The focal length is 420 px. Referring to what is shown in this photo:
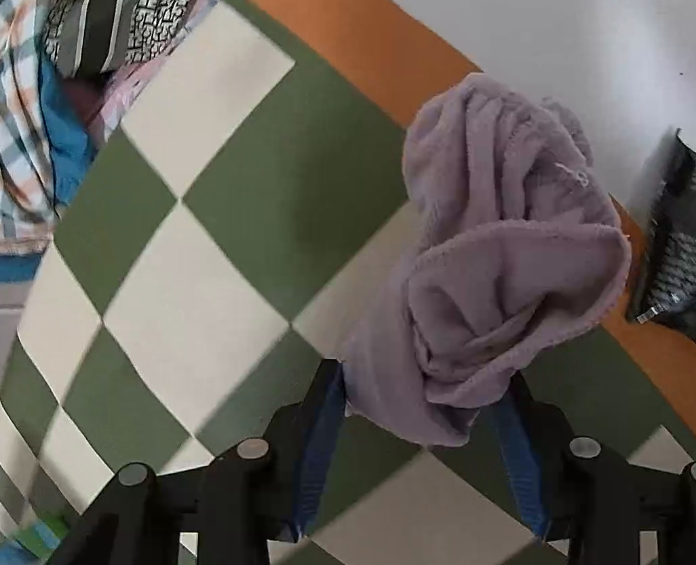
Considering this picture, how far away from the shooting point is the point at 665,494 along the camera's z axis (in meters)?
0.060

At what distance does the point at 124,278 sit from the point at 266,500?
154mm

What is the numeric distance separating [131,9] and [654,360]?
75.0 centimetres

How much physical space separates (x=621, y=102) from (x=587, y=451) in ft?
0.463

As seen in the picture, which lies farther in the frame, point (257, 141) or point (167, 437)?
point (167, 437)

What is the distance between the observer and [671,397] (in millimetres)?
138

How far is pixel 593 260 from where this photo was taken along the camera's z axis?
0.084 meters

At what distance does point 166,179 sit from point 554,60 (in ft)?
0.578

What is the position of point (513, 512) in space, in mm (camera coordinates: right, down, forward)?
(71, 107, 159)

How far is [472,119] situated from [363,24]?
0.279 ft

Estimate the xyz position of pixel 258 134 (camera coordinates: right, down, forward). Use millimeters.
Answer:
(-39, -61, 164)

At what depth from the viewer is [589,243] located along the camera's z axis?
83mm

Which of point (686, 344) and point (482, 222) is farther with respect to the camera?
point (686, 344)

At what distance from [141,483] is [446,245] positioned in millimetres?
85

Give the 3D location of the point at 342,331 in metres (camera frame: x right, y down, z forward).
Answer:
(-0.002, 0.019, 0.165)

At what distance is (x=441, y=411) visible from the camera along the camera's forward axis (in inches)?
4.21

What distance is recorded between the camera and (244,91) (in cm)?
16.4

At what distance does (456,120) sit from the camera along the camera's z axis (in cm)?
10.5

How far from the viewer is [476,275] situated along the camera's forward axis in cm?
9.2

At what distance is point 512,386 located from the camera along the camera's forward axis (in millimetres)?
99

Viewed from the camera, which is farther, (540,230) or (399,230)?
(399,230)
